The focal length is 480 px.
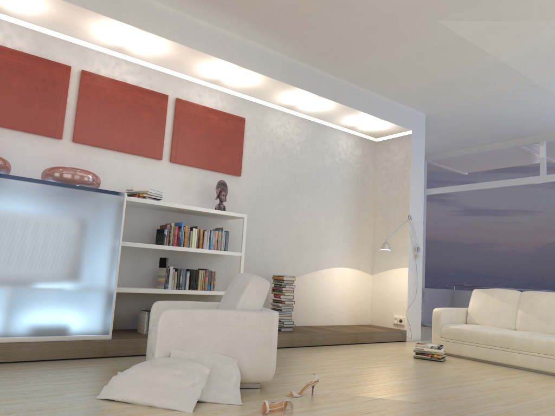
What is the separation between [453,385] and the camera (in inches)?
166

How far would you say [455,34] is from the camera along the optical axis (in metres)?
5.25

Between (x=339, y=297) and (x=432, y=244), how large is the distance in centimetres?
689

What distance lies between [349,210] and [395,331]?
194 centimetres

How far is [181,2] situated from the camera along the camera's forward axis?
16.3ft

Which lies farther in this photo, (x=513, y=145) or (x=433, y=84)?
(x=513, y=145)

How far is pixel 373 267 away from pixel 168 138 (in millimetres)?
3940

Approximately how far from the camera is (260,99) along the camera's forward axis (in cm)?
664

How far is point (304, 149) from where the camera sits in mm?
7085

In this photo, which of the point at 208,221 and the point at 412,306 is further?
the point at 412,306

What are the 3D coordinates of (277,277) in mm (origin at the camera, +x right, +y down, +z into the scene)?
(-3, 899, 6205)

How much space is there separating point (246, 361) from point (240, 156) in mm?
3355

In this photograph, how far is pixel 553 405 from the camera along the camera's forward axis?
3678 mm

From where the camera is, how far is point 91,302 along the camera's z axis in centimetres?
442

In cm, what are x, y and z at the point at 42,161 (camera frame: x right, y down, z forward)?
(-238, -47, 487)

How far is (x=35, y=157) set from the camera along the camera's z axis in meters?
4.84

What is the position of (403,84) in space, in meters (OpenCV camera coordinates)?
(1.75, -1.72, 6.66)

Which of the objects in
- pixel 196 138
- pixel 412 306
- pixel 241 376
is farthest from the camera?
pixel 412 306

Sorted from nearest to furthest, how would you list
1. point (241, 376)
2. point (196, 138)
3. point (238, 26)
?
point (241, 376) < point (238, 26) < point (196, 138)

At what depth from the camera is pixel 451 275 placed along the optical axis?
516 inches

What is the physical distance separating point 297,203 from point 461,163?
5163 mm

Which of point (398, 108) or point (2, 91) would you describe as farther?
point (398, 108)

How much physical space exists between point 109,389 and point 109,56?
12.3 ft
